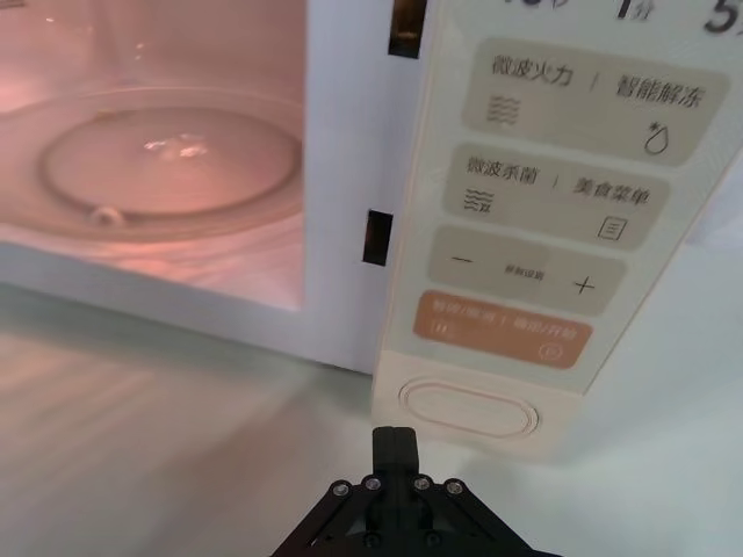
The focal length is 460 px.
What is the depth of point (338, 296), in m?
0.20
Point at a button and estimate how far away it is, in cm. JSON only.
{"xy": [473, 407], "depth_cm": 18.7}
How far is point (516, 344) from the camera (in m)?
0.16
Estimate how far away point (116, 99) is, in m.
0.39
